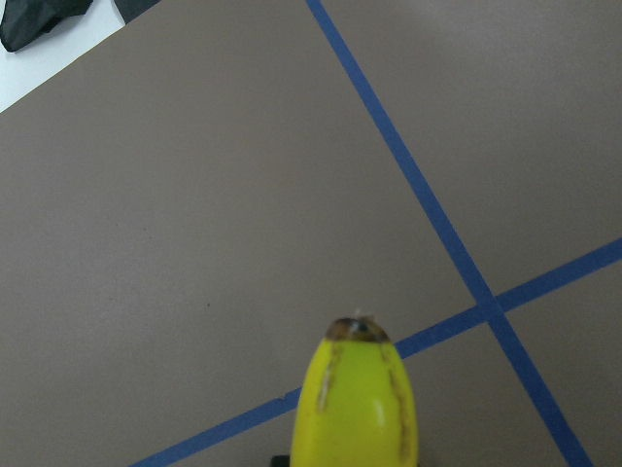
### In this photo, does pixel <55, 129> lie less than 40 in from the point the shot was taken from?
Yes.

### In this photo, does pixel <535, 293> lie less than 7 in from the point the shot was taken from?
No.

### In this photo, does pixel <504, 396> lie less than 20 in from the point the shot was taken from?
Yes.

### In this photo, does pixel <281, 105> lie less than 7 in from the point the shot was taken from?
No.

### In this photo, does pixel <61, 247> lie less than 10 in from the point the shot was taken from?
No.

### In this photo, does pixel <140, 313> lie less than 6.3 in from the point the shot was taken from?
No.

